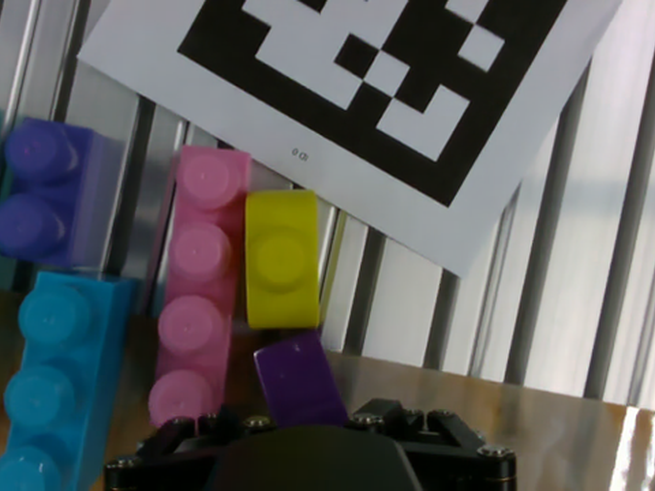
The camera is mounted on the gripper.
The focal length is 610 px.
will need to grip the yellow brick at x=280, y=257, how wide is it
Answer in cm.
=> Approximately 3.0 centimetres.
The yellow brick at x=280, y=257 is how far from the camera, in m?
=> Depth: 0.244 metres.
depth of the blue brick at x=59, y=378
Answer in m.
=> The camera is 0.238 metres from the blue brick at x=59, y=378.
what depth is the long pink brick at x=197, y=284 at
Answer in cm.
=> It's roughly 26.5 centimetres from the lens.
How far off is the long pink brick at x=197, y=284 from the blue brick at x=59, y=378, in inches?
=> Around 2.6 inches.
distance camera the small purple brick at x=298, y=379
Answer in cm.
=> The depth is 26.5 centimetres.
